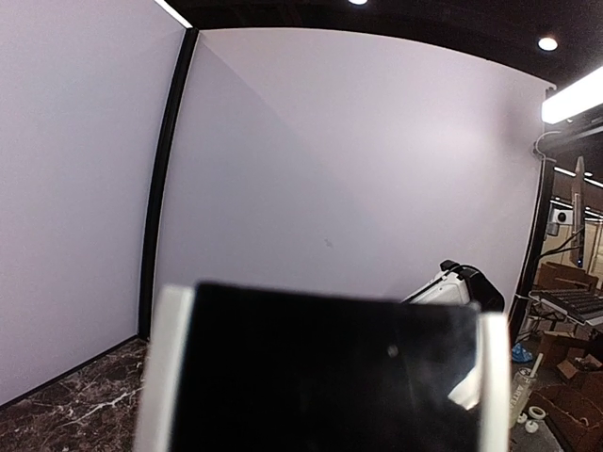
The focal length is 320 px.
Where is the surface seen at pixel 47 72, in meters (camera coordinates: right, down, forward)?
(-0.468, -0.293, 0.441)

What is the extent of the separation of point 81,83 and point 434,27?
9.148 ft

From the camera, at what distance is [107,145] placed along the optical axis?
2.178ft

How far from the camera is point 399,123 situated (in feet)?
2.358

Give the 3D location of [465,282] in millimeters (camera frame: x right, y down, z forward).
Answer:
(268, 85, 450)

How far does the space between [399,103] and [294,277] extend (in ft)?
1.653

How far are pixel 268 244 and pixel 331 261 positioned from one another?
0.532 feet

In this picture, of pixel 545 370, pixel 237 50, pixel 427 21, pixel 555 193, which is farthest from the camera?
pixel 545 370

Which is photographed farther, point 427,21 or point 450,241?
point 427,21

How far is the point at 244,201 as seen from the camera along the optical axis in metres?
0.825

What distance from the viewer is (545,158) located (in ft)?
2.037

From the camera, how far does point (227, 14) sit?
265.9 cm

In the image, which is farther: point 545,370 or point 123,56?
point 545,370

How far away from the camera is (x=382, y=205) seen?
74.4cm

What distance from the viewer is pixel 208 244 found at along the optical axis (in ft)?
2.814

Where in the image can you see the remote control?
(320, 378)

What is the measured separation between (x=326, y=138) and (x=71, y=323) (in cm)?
76.8

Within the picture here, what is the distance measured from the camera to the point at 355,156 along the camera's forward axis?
0.750 m
